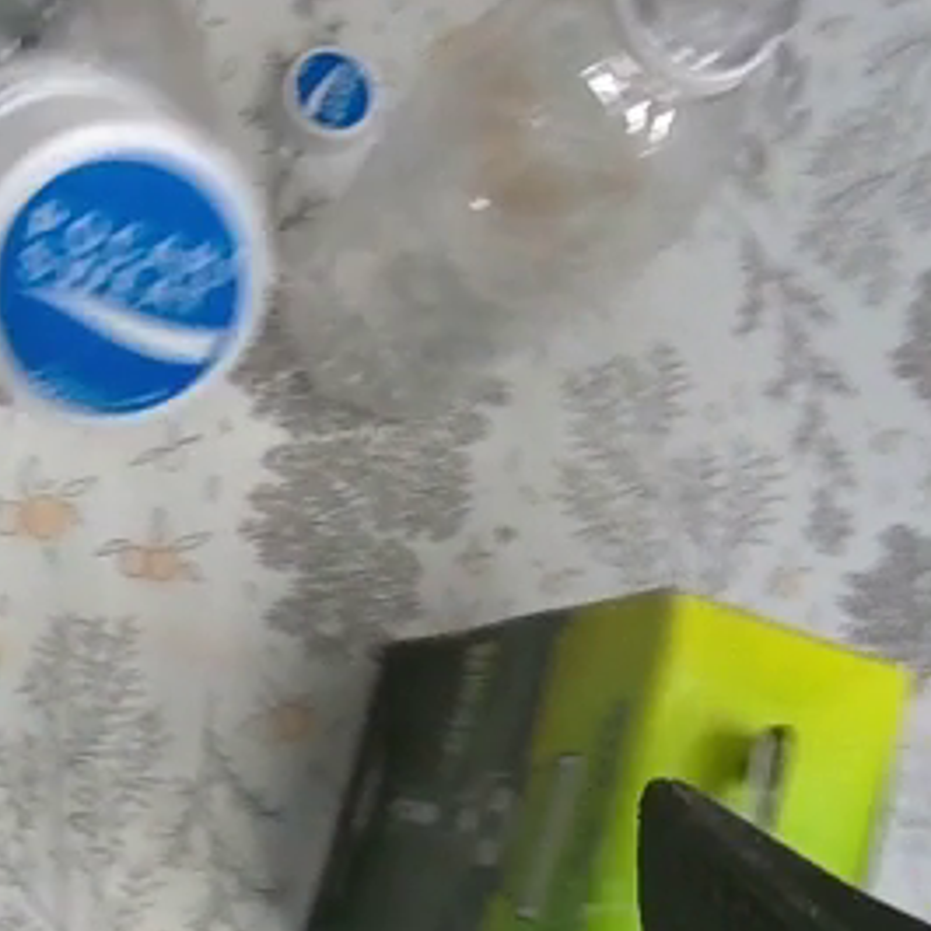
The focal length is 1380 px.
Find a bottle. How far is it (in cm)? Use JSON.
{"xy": [568, 131], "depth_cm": 26.2}
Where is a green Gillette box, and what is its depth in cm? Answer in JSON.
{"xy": [474, 901], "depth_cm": 29.3}
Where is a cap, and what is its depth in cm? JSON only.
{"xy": [92, 236], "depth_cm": 12.4}
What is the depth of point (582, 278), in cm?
29.3
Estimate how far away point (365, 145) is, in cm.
43.2
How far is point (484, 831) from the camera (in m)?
0.30
